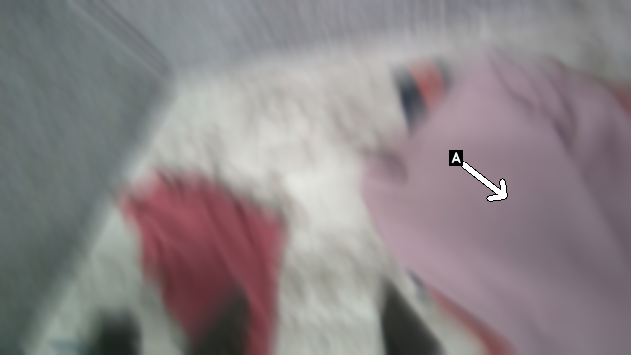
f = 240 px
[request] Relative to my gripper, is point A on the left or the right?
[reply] To line up with point A, the gripper must shift right.
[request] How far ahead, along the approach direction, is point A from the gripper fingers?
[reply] The forward offset of point A from the gripper's fingertips along the gripper's axis is 0.103m.
